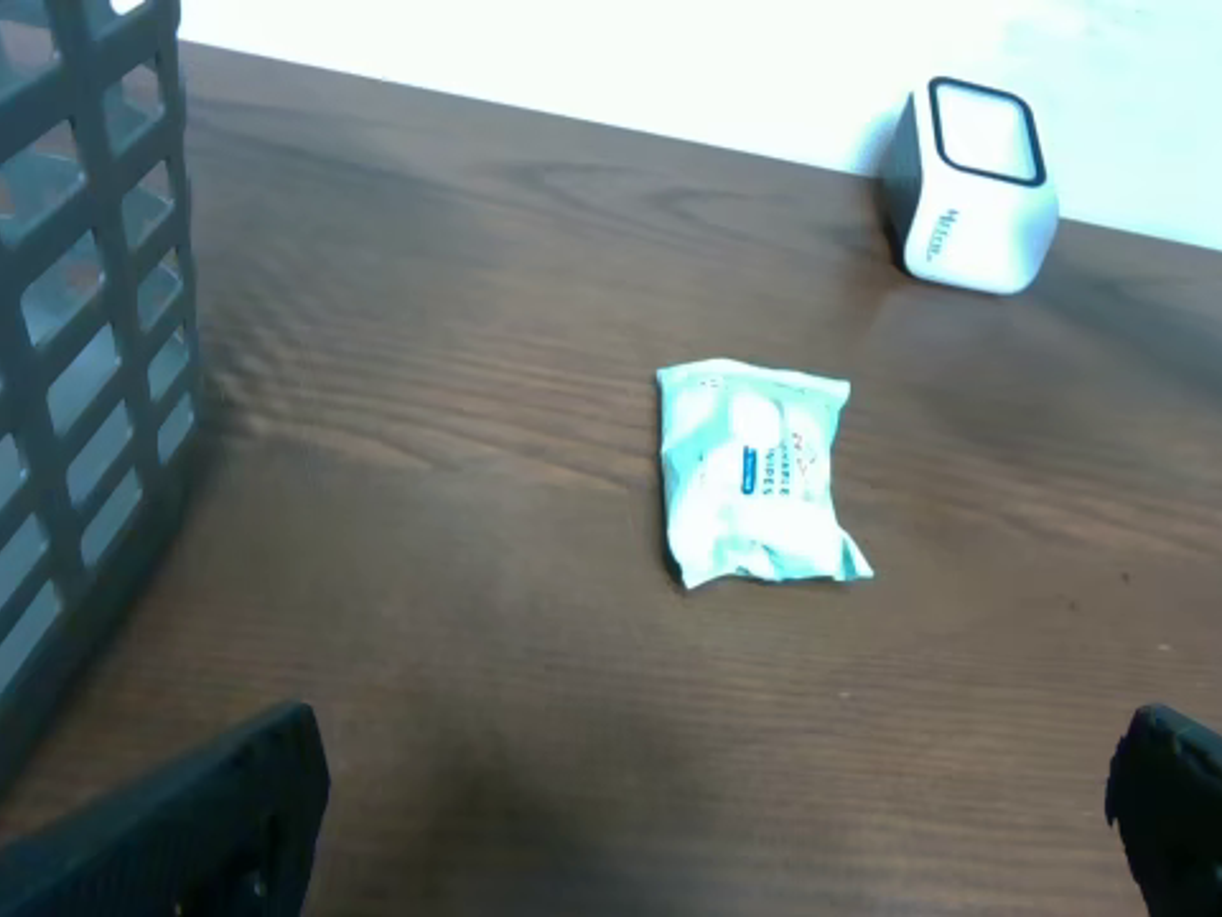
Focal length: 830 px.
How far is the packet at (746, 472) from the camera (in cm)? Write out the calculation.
Physical size ≈ 6.3 cm
Edges: (665, 480), (829, 465)
Size in the image = √((829 − 665)² + (480 − 465)²) = 165 px
Depth = focal length × physical size / size in the image = 830 × 6.3 / 165 = 31.7 cm
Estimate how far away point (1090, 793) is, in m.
0.273
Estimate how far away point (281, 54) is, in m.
0.515
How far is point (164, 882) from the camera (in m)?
0.068
